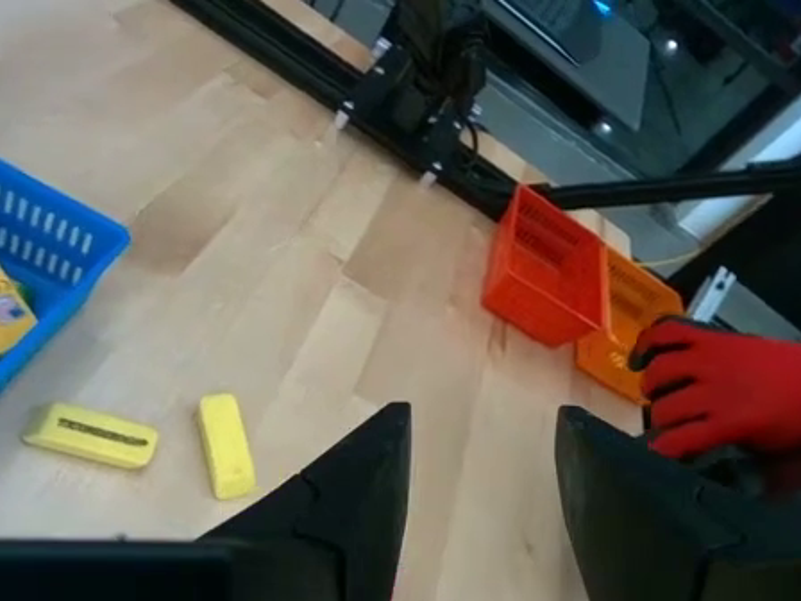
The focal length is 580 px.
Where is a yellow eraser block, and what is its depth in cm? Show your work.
Location: (83, 431)
Opposite edges: (85, 457), (97, 412)
Span in pixels = √((97 − 85)² + (457 − 412)²) = 47 px
Actual span ≈ 2.3 cm
Distance from the camera = focal length × actual span ÷ span in pixels = 580 × 2.3 ÷ 47 = 28.4 cm
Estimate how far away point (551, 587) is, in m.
0.403
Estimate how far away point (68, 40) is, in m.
0.458
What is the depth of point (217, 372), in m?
0.361
